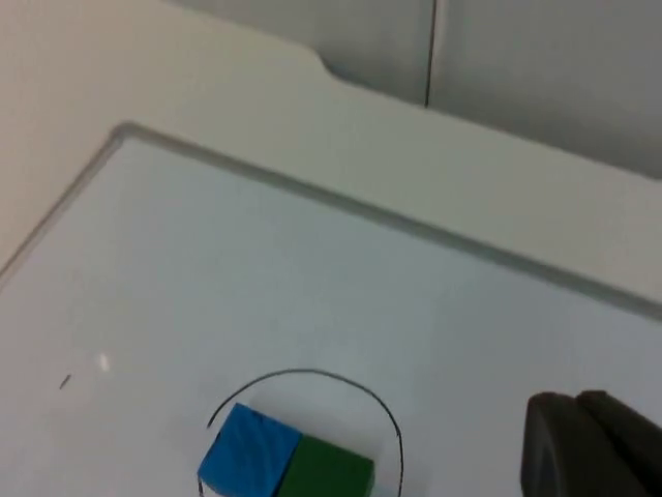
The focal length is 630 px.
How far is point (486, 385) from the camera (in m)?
0.463
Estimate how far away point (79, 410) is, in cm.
47.8
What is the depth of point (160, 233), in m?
0.556
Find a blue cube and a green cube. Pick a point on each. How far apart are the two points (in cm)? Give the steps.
Blue cube: pixel (244, 465), depth ≈ 39.5 cm
Green cube: pixel (323, 470), depth ≈ 39.0 cm
Gap in the image plane ≈ 4.9 cm
Depth gap = 39.5 - 39.0 = 0.5 cm
Straight-line distance = √(gap in the image plane² + depth gap²) = √(4.9² + 0.5²) = 4.9 cm
